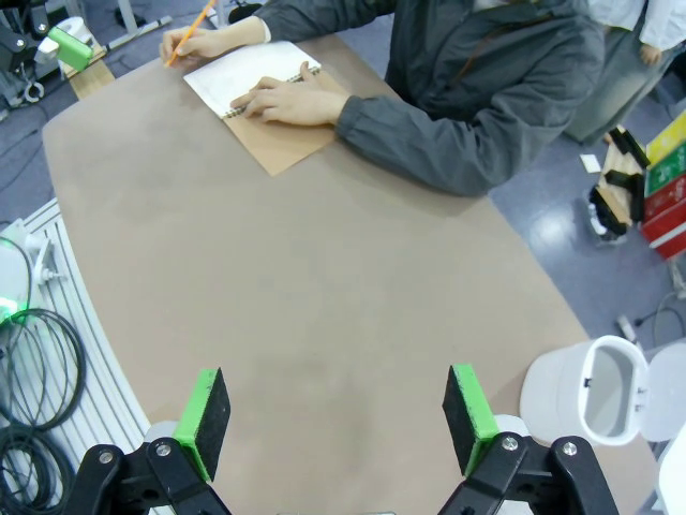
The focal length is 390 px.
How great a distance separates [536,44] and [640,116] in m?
2.753

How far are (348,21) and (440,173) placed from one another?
39.2cm

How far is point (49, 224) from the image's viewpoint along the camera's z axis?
0.636m

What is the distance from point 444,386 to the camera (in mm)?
486

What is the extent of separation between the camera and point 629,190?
1.819m

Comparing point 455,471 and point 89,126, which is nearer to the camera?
point 455,471

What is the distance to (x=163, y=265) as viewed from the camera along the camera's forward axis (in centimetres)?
49.7

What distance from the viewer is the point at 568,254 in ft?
5.408

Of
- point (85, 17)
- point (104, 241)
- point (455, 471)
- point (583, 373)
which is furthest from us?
point (85, 17)

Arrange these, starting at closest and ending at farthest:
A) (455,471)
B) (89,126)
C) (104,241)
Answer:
(455,471) → (104,241) → (89,126)

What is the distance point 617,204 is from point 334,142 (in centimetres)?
175.3

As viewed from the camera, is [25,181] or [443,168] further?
[25,181]

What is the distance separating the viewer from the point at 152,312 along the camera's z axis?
1.557 feet

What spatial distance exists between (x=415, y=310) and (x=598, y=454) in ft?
1.286

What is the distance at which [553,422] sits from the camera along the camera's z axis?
409mm

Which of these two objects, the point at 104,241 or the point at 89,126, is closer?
the point at 104,241

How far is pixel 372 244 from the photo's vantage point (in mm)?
543

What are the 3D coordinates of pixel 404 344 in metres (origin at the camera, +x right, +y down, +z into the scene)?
(0.081, 0.104, 0.500)

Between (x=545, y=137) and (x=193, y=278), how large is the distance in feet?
1.773

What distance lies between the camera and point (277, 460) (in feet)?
1.418

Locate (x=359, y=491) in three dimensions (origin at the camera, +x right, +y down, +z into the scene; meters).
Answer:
(0.021, 0.281, 0.429)

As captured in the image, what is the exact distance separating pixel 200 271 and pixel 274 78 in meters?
0.332

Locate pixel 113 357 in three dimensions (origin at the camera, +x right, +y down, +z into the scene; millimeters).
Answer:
(-392, 157, 574)
